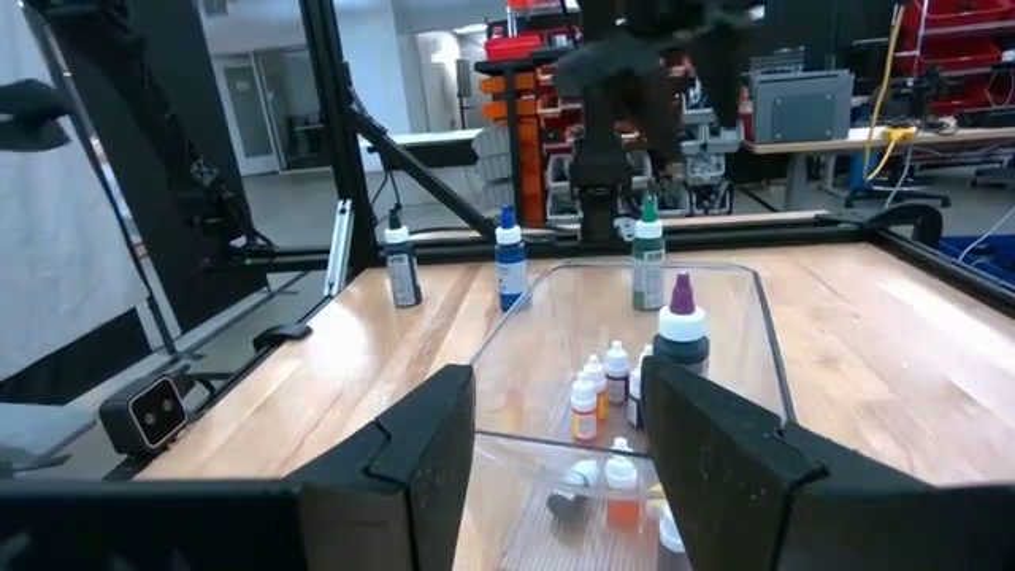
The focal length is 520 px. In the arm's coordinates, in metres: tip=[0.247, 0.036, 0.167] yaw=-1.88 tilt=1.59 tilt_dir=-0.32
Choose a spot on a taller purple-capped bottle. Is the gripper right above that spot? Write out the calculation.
Taller purple-capped bottle: pixel (682, 337)
Spot straight below the gripper: below the picture
Offset right in the picture ≈ 0.093 m
Offset up in the picture ≈ 0.206 m
Picture right, in the arm's axes = (cos(yaw), sin(yaw)) = (cos(-1.88), sin(-1.88)) = (-0.304, -0.953)
Picture up, in the arm's axes = (-sin(yaw), cos(yaw)) = (0.953, -0.304)
Move = offset right × picture right + offset up × picture up = 0.093 × (-0.304, -0.953) + 0.206 × (0.953, -0.304) = (0.168, -0.151) m
New position = tip + move = (0.247, 0.036) + (0.168, -0.151) = (0.415, -0.115) m
Length of the move = √(0.168² + (-0.151)²) = 0.226 m
Lined up (within 0.02 m)? 0.226 ≥ 0.02, so no
